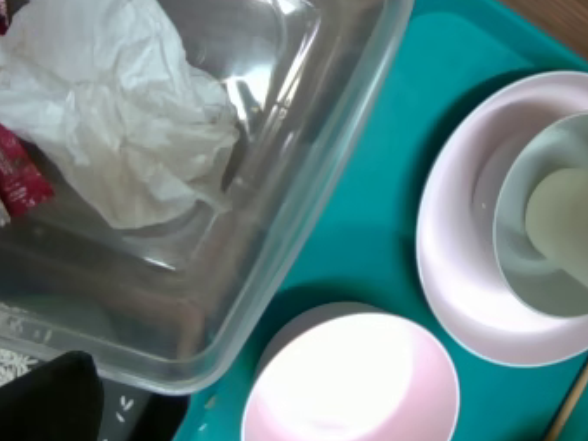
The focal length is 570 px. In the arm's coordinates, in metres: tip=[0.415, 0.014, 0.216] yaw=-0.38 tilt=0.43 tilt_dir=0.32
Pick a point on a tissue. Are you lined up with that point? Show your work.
Tissue: at (84, 78)
Where the gripper would land: (234, 175)
Gap right in the picture ≈ -0.064 m
Gap up in the picture ≈ 0.050 m
Picture right, in the arm's axes = (cos(yaw), sin(yaw)) = (cos(-0.38), sin(-0.38)) = (0.929, -0.371)
Picture up, in the arm's axes = (-sin(yaw), cos(yaw)) = (0.371, 0.929)
Move = gap right × picture right + gap up × picture up = -0.064 × (0.929, -0.371) + 0.050 × (0.371, 0.929) = (-0.041, 0.070) m
Target = tip + move = (0.415, 0.014) + (-0.041, 0.070) = (0.374, 0.084) m
Distance to move = √((-0.041)² + 0.070²) = 0.081 m
Lined up (within 0.02 m)? 0.081 ≥ 0.02, so no
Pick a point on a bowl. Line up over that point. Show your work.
Bowl: at (354, 398)
Where the gripper would land: (234, 175)
Gap right in the picture ≈ 0.064 m
Gap up in the picture ≈ -0.137 m
Picture right, in the arm's axes = (cos(yaw), sin(yaw)) = (cos(-0.38), sin(-0.38)) = (0.929, -0.371)
Picture up, in the arm's axes = (-sin(yaw), cos(yaw)) = (0.371, 0.929)
Move = gap right × picture right + gap up × picture up = 0.064 × (0.929, -0.371) + (-0.137) × (0.371, 0.929) = (0.009, -0.151) m
Target = tip + move = (0.415, 0.014) + (0.009, -0.151) = (0.424, -0.137) m
Distance to move = √(0.009² + (-0.151)²) = 0.151 m
Lined up before the move (within 0.02 m)? 0.151 ≥ 0.02, so no
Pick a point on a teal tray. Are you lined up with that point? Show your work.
Teal tray: at (472, 46)
Where the gripper would land: (234, 175)
Gap right in the picture ≈ 0.140 m
Gap up in the picture ≈ 0.071 m
Picture right, in the arm's axes = (cos(yaw), sin(yaw)) = (cos(-0.38), sin(-0.38)) = (0.929, -0.371)
Picture up, in the arm's axes = (-sin(yaw), cos(yaw)) = (0.371, 0.929)
Move = gap right × picture right + gap up × picture up = 0.140 × (0.929, -0.371) + 0.071 × (0.371, 0.929) = (0.156, 0.014) m
Target = tip + move = (0.415, 0.014) + (0.156, 0.014) = (0.571, 0.028) m
Distance to move = √(0.156² + 0.014²) = 0.157 m
Lined up (within 0.02 m)? 0.157 ≥ 0.02, so no
